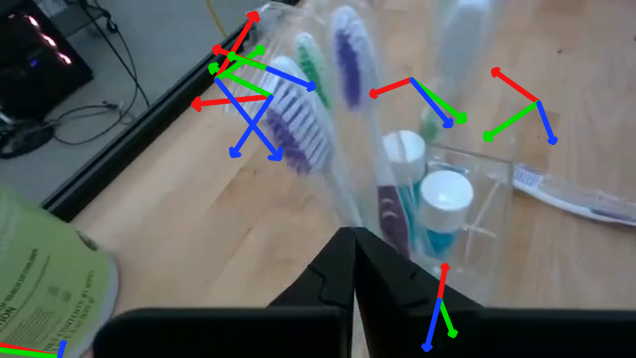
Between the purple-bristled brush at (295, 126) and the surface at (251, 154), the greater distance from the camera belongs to the surface at (251, 154).
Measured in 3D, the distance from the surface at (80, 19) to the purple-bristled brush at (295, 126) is 3013mm.
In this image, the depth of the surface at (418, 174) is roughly 156mm.
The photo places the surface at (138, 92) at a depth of 1885mm.
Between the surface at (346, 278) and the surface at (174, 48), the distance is 2436mm.
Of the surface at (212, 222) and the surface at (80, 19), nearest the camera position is the surface at (212, 222).
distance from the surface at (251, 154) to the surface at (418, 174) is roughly 184mm
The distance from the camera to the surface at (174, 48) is 2112mm.
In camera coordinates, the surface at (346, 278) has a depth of 70mm.
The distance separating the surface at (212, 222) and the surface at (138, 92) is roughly 1976mm.
